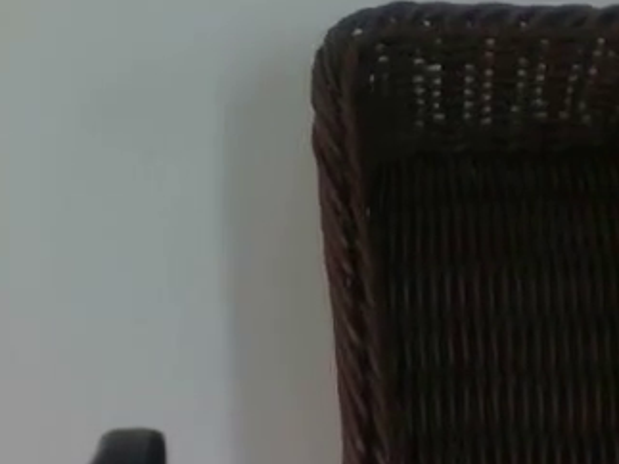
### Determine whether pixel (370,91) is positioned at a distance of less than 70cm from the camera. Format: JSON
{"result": true}

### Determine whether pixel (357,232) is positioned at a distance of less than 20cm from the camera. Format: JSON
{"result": false}

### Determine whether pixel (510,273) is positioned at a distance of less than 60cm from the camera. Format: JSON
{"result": true}

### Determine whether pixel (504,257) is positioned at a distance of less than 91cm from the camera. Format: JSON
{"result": true}

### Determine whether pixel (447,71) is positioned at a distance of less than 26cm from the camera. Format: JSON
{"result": false}

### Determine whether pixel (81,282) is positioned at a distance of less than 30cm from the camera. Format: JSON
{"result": false}

